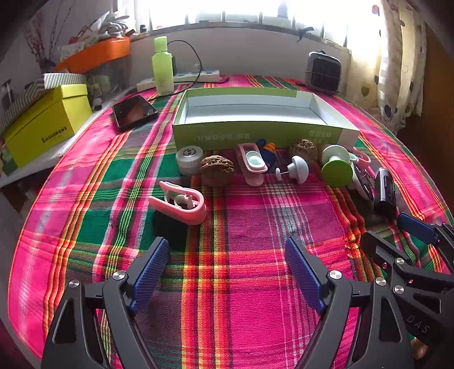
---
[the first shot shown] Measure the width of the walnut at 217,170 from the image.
approx. 2.9 cm
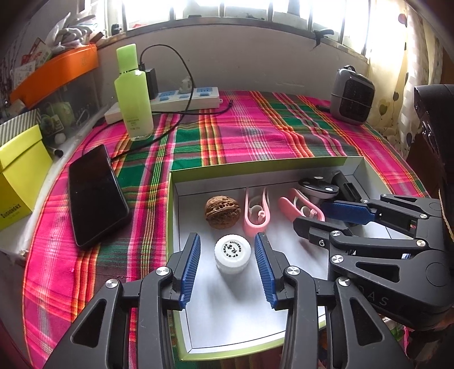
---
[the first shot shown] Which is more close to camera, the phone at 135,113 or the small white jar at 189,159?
the small white jar
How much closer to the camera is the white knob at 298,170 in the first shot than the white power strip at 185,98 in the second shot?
15.6 cm
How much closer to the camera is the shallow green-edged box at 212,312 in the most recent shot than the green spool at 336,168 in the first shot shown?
3.5 cm
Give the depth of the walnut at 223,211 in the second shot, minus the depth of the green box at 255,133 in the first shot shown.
-4.2 cm
